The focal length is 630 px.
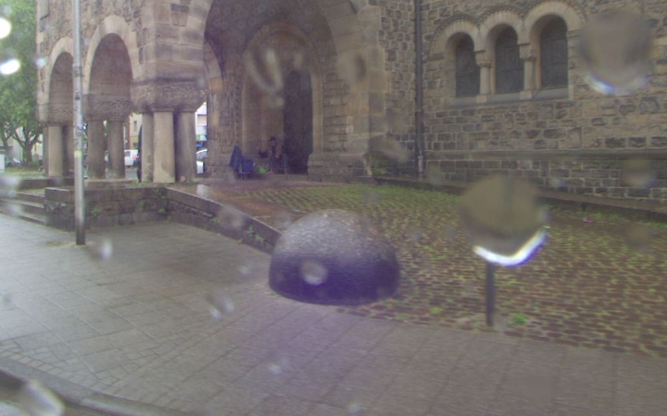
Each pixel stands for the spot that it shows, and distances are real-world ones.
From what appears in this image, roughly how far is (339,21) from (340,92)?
1610mm

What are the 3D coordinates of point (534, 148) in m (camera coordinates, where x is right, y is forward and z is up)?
(4.02, 13.68, 1.20)

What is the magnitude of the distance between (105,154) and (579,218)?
9513 millimetres

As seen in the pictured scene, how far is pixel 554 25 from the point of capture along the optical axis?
13587mm

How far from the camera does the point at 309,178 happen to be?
1595cm

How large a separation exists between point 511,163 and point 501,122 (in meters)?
0.92

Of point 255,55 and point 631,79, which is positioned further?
point 255,55

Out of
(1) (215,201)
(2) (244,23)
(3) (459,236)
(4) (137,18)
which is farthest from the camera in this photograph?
(2) (244,23)

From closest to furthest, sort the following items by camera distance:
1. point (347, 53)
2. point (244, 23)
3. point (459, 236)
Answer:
1. point (459, 236)
2. point (347, 53)
3. point (244, 23)

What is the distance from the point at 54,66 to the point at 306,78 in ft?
23.4

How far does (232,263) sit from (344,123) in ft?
27.0

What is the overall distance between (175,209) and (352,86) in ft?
19.4

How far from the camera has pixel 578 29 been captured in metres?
12.8

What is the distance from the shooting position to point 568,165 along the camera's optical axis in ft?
42.7

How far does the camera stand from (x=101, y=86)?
1328 cm

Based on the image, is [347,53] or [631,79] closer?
[631,79]

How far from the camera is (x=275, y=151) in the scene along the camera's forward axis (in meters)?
17.9

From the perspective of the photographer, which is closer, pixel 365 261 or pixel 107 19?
pixel 365 261

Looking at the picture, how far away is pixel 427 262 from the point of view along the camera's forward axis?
7209 mm

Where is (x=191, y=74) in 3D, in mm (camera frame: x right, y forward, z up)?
(-2625, 11272, 2370)

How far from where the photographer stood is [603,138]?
41.6 ft

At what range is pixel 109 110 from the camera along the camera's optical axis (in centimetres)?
1346

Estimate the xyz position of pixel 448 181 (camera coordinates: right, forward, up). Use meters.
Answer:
(2.54, 14.92, 0.61)
